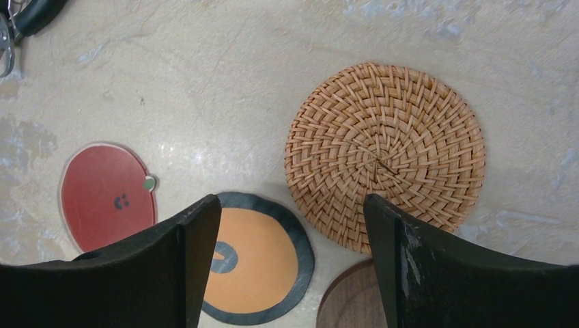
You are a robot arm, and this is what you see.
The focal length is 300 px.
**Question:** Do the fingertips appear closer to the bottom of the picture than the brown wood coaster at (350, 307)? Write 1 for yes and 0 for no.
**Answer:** 0

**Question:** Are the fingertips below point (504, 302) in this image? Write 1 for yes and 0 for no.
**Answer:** 0

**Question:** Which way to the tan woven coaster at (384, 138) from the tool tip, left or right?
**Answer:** right

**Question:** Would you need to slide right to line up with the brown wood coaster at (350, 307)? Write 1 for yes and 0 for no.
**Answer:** 1

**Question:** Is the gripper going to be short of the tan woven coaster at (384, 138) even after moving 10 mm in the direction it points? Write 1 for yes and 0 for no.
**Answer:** 1

